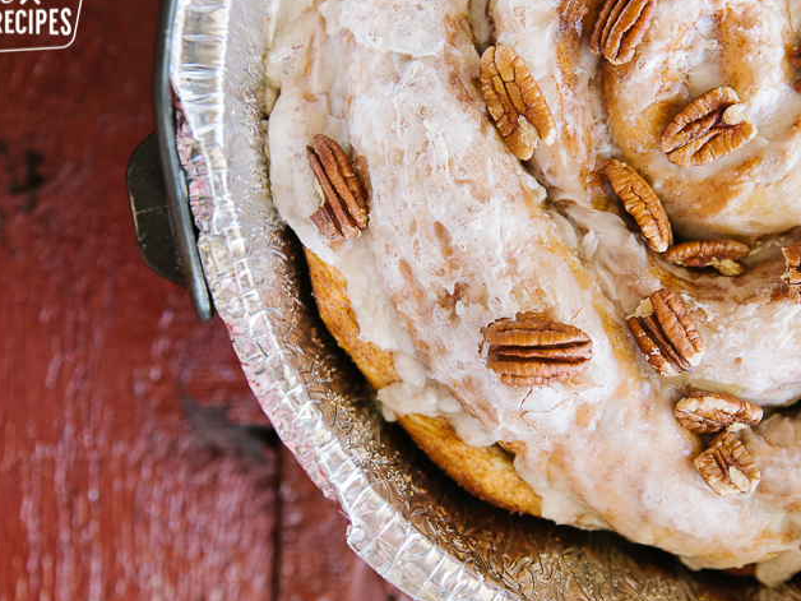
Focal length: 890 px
the pecan nut at pixel column 515, row 101 len: 2.8 cm
depth of the pecan nut at pixel column 515, row 101: 22.1 cm
the pecan nut at pixel column 515, row 101 breadth: 1.4 cm
